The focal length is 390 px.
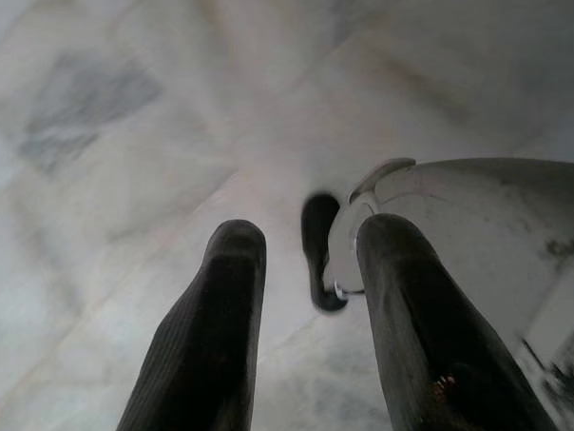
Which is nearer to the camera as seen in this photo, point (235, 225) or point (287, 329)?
point (235, 225)

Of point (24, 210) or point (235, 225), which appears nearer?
point (235, 225)

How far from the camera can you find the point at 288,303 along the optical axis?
2.102ft

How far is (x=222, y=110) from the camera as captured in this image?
0.62m

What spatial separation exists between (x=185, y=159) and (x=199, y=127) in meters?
0.06

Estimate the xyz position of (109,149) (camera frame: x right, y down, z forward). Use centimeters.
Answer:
(-29.1, -10.8, 62.8)

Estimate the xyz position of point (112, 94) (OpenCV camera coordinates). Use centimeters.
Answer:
(-28.5, -19.7, 62.2)

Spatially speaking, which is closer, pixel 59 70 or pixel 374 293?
pixel 374 293

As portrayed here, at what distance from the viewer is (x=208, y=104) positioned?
0.62 meters

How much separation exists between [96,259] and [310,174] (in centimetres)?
38.2

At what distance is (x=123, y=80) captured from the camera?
2.035ft

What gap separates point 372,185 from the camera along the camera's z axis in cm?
31.2

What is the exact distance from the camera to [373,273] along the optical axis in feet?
0.30

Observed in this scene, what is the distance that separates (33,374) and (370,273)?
75.8 cm

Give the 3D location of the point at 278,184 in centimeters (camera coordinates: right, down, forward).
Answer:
(-1.3, -5.1, 62.7)

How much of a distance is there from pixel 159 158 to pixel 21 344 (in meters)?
0.39

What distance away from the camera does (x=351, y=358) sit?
0.65 meters

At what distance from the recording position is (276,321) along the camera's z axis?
644 millimetres

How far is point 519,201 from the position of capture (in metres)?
0.13

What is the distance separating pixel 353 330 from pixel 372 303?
583 mm

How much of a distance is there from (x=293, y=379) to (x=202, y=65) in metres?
0.54
